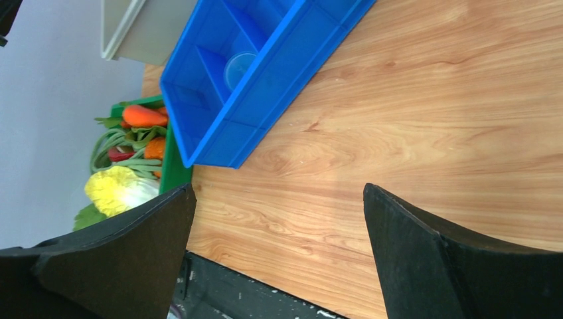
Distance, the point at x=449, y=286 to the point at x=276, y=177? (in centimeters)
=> approx 31.4cm
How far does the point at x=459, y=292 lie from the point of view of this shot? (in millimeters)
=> Maybe 69mm.
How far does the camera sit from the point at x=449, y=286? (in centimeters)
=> That's 7.3cm.
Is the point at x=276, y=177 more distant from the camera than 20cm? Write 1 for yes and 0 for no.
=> 1
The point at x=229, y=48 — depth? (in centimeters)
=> Looks like 48.2cm.
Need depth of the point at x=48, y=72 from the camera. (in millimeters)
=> It's roughly 674mm from the lens.
